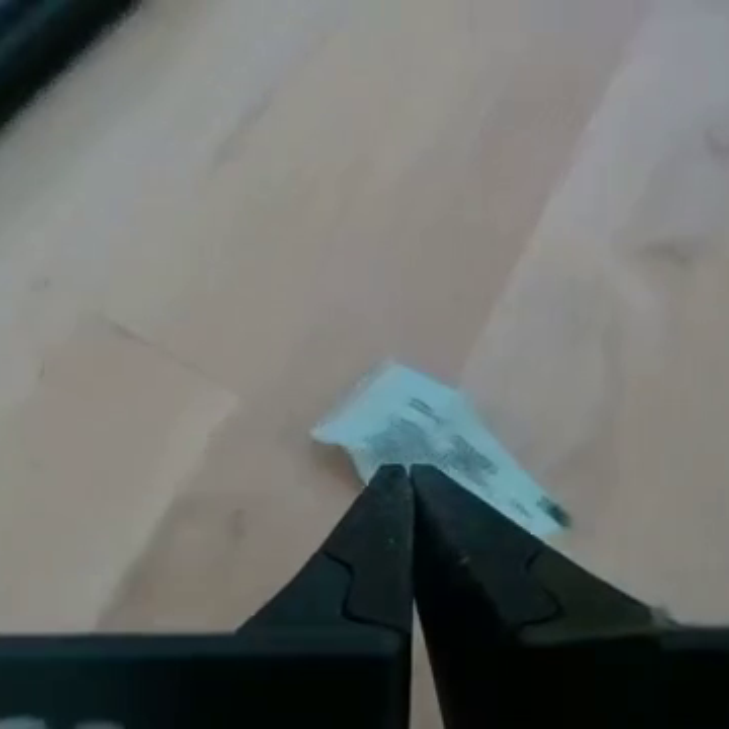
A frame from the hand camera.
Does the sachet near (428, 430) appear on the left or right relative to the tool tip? Right.
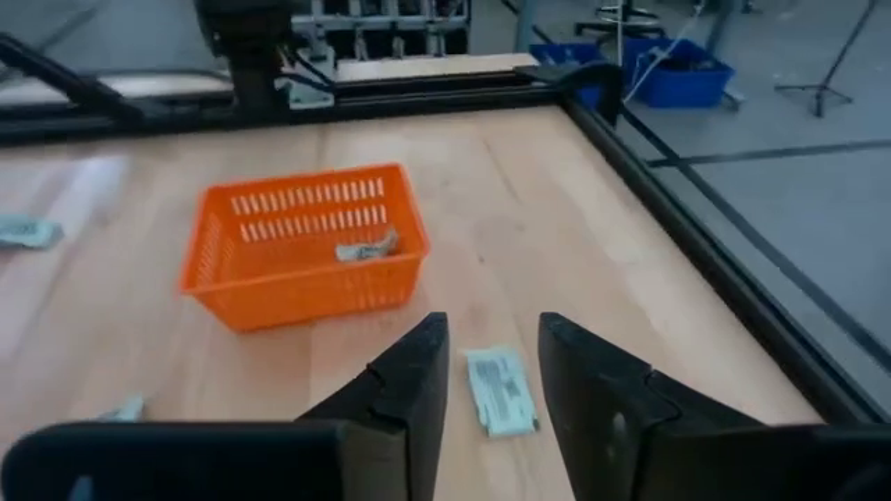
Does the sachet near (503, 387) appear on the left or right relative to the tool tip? Right.
